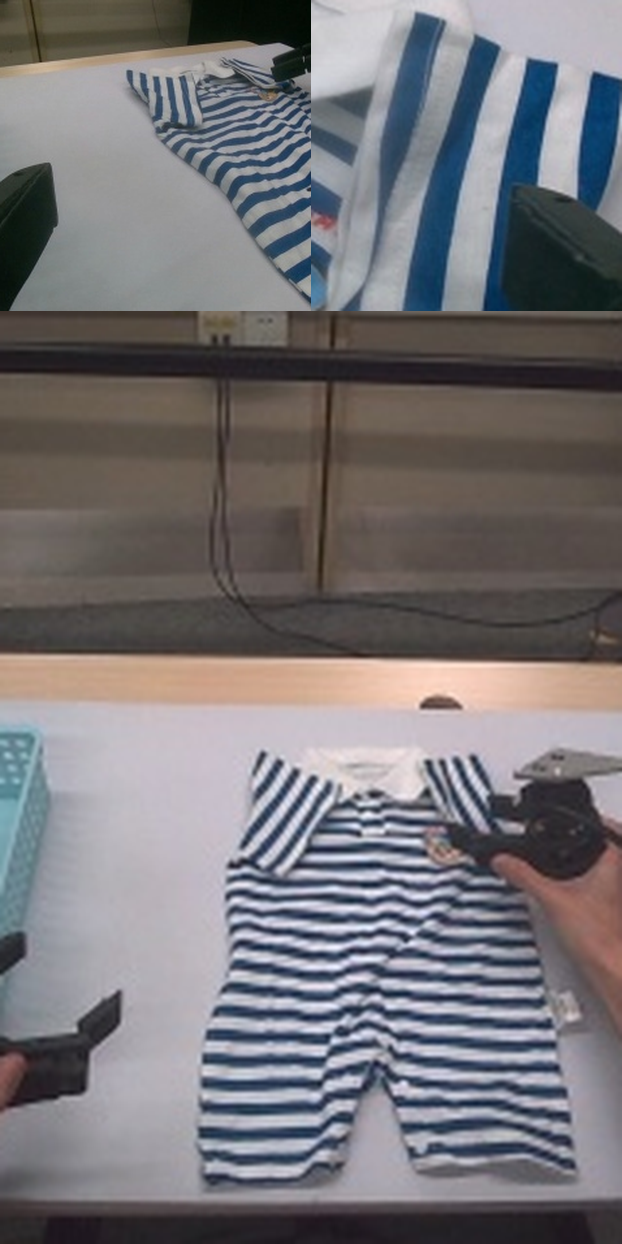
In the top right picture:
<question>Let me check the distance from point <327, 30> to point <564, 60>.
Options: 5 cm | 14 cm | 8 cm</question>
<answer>8 cm</answer>
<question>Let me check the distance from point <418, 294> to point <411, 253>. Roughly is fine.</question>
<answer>1 cm</answer>
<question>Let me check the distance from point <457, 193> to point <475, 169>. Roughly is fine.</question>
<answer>1 cm</answer>
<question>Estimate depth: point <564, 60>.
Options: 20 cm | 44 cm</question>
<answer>20 cm</answer>
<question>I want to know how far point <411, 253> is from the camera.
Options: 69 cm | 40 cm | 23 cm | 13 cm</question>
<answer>13 cm</answer>
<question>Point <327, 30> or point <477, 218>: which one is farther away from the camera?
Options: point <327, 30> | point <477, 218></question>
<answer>point <327, 30></answer>
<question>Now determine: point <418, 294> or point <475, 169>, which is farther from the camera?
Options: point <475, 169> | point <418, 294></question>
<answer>point <475, 169></answer>
